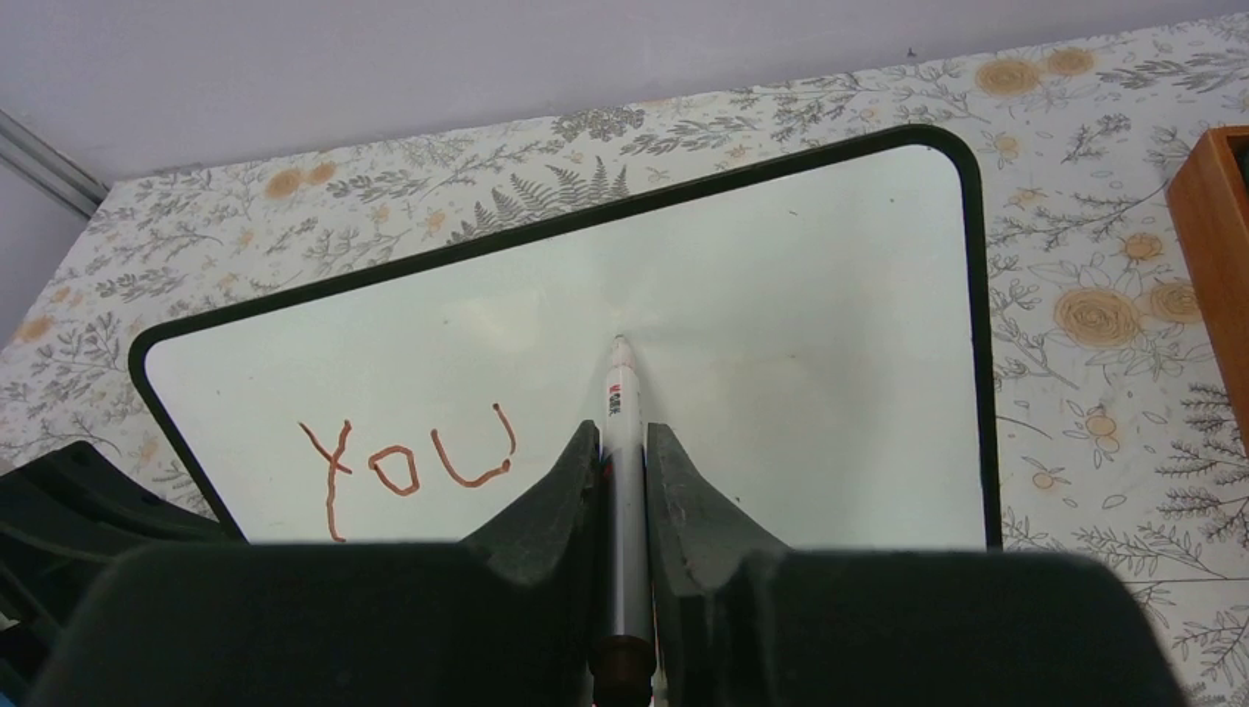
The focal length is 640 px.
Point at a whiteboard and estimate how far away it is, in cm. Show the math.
Position in the image: (773, 276)
Opposite edges: (138, 386), (984, 335)
Span in the image = sqrt((984 - 138)**2 + (386 - 335)**2) = 848 px
Real span ~ 29.9 cm
Distance from the camera = focal length * real span / span in the image = 640 * 29.9 / 848 = 22.6 cm
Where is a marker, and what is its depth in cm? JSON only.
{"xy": [622, 648], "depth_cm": 8.2}
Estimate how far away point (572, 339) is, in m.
0.222
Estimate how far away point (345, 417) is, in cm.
23.7
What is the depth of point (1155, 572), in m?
0.281
